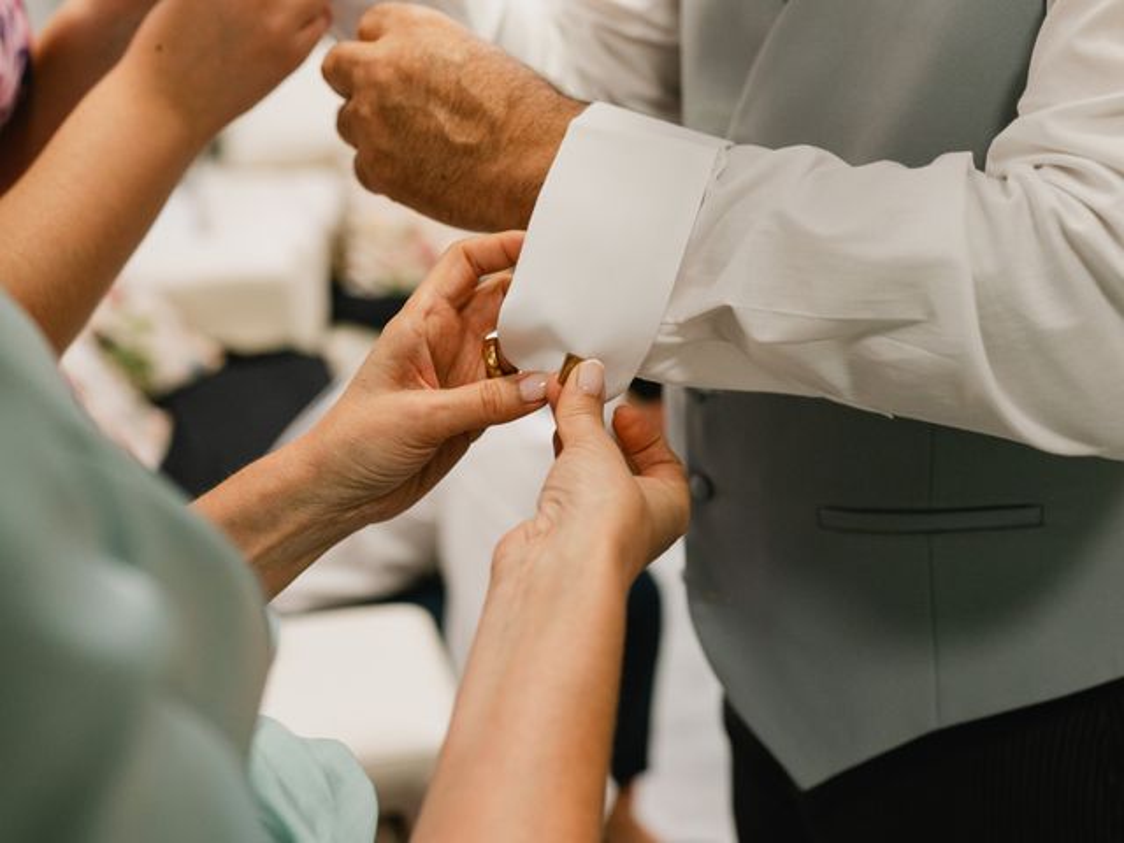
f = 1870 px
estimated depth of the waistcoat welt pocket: 86 centimetres
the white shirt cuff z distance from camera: 77 centimetres
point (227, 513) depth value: 82 centimetres
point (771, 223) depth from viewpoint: 74 centimetres
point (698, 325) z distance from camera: 77 centimetres
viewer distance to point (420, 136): 83 centimetres
